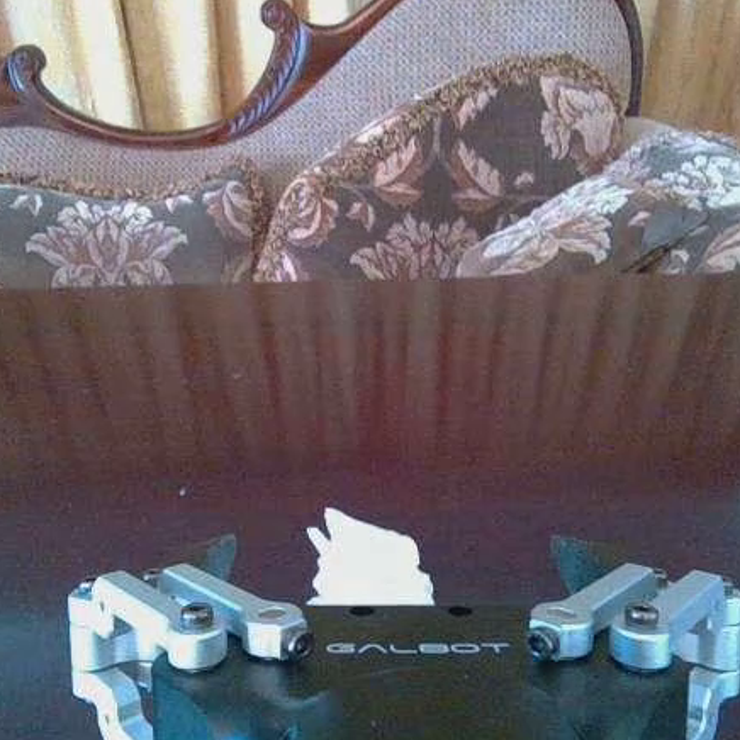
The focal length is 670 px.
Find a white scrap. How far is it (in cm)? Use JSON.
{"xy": [365, 559], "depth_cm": 25.1}
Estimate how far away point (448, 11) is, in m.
1.38
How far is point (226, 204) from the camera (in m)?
1.39
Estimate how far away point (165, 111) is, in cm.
201.0
